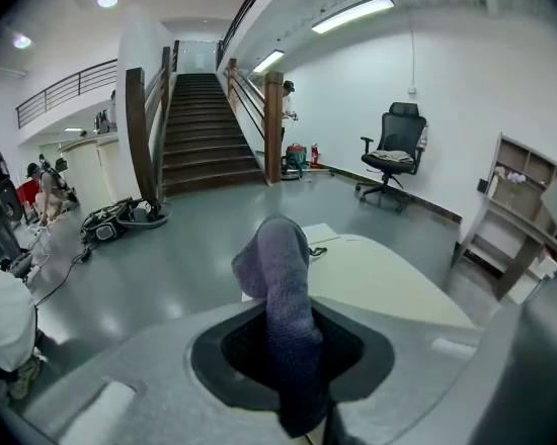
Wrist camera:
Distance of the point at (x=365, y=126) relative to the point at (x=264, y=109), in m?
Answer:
1.377 m
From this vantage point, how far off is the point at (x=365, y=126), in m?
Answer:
1.723 m
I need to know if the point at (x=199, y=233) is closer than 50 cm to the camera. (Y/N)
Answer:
N
